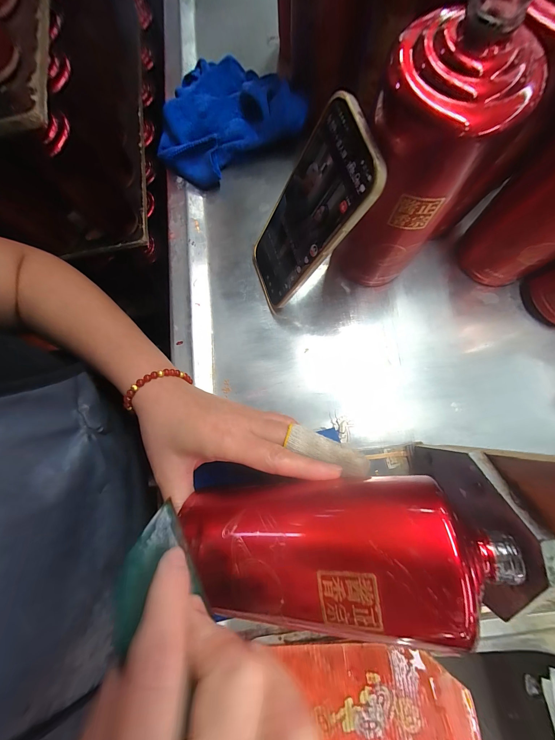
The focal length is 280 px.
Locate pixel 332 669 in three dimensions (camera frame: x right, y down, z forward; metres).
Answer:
(0.045, 0.247, 0.227)

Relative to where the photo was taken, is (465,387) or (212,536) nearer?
(212,536)

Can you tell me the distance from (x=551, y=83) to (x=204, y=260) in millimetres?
293

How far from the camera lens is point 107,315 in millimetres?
269

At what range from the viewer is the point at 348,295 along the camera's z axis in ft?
0.998

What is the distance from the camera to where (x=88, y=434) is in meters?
0.214

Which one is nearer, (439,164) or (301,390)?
(439,164)

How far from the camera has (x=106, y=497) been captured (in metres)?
0.215

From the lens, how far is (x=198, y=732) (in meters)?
0.089

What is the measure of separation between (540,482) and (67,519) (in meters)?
0.283

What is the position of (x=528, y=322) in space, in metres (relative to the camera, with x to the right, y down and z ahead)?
(0.260, -0.049, 0.288)

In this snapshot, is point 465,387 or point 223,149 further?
point 223,149

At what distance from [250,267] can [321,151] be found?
0.444 ft

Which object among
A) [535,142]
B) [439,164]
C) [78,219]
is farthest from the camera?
[78,219]

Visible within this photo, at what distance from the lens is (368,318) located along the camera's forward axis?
298mm

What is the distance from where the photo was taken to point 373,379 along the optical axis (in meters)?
0.288

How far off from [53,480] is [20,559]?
0.043 m

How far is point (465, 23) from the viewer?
0.134m

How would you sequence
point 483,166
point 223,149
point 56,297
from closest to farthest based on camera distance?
1. point 483,166
2. point 56,297
3. point 223,149

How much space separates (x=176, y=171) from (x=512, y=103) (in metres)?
0.310

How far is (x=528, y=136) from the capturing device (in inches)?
7.84

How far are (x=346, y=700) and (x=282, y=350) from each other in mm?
302

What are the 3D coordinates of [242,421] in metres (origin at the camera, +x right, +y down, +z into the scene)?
(-0.026, 0.039, 0.208)
